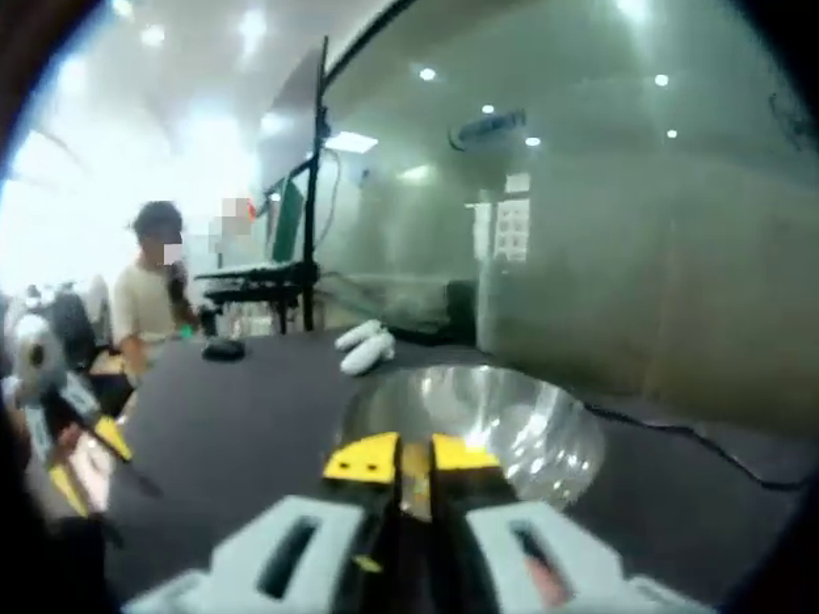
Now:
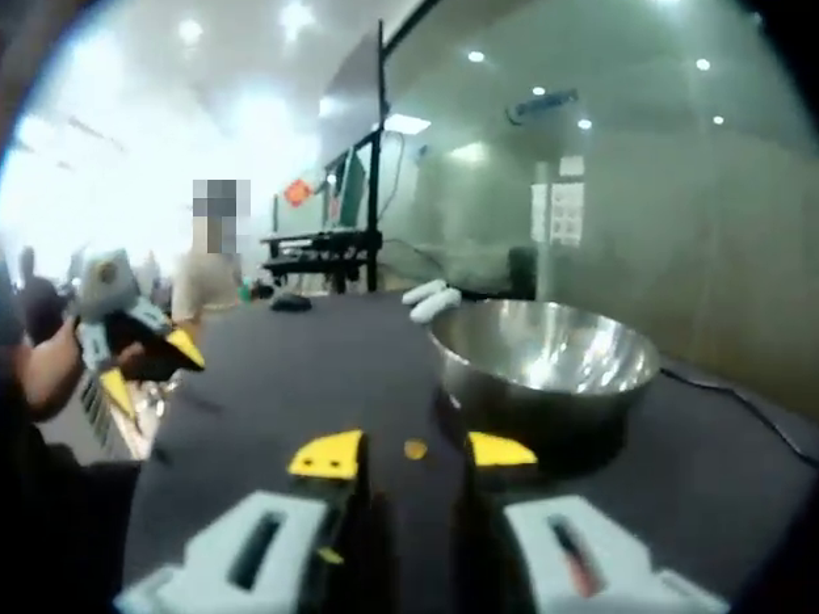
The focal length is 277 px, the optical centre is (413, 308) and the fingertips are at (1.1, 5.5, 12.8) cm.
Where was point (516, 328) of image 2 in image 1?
[442, 399]
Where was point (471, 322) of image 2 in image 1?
[392, 393]
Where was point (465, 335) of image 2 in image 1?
[386, 407]
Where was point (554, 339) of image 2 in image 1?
[486, 407]
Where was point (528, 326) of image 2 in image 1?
[456, 397]
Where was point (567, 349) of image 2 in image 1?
[501, 426]
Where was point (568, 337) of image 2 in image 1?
[502, 413]
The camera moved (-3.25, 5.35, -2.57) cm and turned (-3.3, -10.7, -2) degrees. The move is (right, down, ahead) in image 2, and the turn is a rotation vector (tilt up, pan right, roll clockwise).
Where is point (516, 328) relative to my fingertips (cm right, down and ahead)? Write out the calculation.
Match in image 1: (442, 399)
Lens distortion: small
Corrected for the turn = (442, 399) rotated by (3.3, 10.7, 2) degrees = (492, 386)
Disparity in y = 386 - 328 = 58 px
Pixels from centre = 386 - 308 = 78 px
Depth = (focal length · move down - pixels from centre · move ahead) / disparity = (277 · 5.35 - 78 · (-2.57)) / 58 = (1481.95 - (-200.46)) / 58 = 1682.41 / 58 = 29.0 cm
Right of the camera ≈ 11.3 cm
Down from the camera ≈ 2.2 cm
Offset = (right, down, depth) - fingertips = (11.3, 2.2, 29.0) - (1.1, 5.5, 12.8) = (10.2, -3.3, 16.2) cm
Is that point where the fingertips would close? no
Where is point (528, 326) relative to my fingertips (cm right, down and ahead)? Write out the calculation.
Match in image 1: (456, 397)
Lens distortion: small
Corrected for the turn = (456, 397) rotated by (3.3, 10.7, 2) degrees = (507, 386)
Disparity in y = 386 - 326 = 60 px
Pixels from centre = 386 - 308 = 78 px
Depth = (focal length · move down - pixels from centre · move ahead) / disparity = (277 · 5.35 - 78 · (-2.57)) / 60 = (1481.95 - (-200.46)) / 60 = 1682.41 / 60 = 28.0 cm
Right of the camera ≈ 12.3 cm
Down from the camera ≈ 1.9 cm
Offset = (right, down, depth) - fingertips = (12.3, 1.9, 28.0) - (1.1, 5.5, 12.8) = (11.2, -3.6, 15.2) cm
Is that point where the fingertips would close? no
